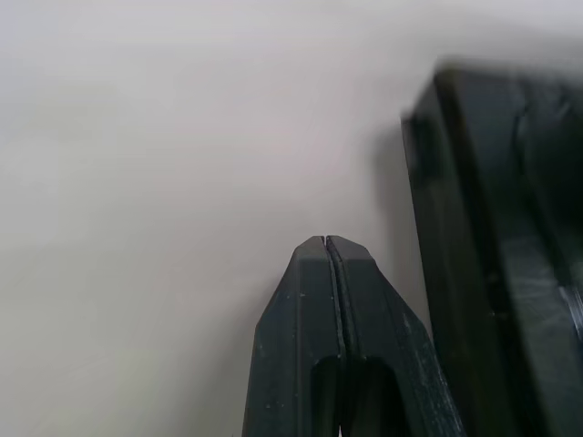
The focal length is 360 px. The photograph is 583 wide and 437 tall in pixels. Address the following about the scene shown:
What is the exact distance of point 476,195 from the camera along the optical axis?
97 millimetres

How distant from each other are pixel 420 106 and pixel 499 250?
0.060 meters

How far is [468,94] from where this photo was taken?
11.6 cm

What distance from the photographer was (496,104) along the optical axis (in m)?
0.116

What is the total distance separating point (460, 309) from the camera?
92 mm

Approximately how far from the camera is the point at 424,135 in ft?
0.396

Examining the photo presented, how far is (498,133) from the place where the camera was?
4.29 inches

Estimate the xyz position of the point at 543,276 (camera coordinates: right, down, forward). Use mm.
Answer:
(62, 14, 87)

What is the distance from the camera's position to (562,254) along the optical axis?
3.62 inches

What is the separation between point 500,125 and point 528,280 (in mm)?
52

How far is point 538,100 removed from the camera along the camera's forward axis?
0.393 feet

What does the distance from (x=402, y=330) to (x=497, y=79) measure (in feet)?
0.341

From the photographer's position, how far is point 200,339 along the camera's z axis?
9.0 centimetres

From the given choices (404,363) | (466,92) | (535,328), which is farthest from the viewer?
(466,92)

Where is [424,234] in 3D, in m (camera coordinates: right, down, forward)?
(0.042, 0.005, 0.114)

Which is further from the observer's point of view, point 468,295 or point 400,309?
point 468,295

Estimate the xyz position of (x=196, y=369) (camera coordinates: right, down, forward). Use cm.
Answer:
(-2.3, 3.6, 8.5)

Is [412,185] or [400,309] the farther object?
[412,185]

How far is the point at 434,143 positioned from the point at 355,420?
8.7cm

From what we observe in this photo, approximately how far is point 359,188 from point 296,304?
6.9 cm

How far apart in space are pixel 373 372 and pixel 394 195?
0.079 metres

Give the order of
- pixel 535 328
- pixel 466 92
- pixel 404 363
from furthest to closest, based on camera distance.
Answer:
pixel 466 92
pixel 535 328
pixel 404 363

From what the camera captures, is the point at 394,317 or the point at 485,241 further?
the point at 485,241
